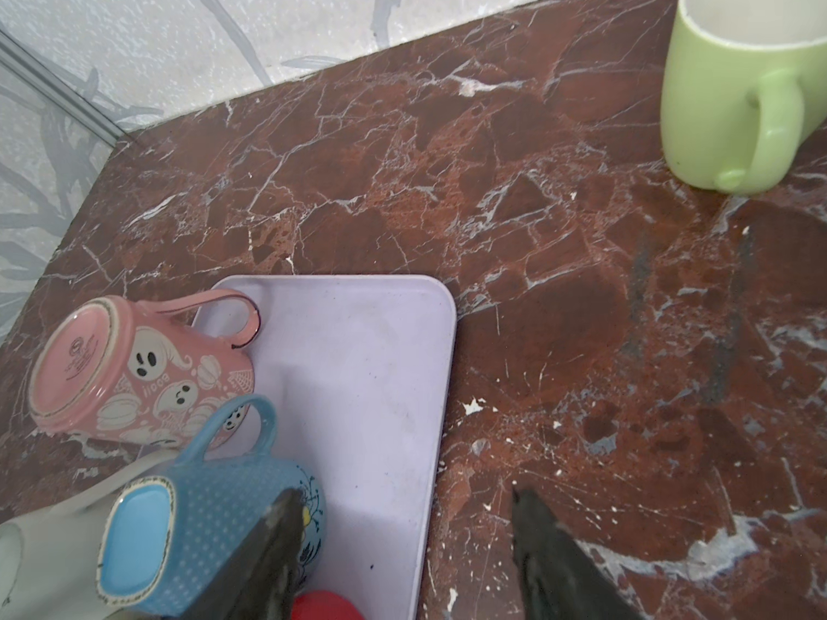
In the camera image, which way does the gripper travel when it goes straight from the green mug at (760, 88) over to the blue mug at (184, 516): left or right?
left
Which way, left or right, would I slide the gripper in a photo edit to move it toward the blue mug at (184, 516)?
left
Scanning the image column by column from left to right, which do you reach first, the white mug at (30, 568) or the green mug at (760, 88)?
the white mug
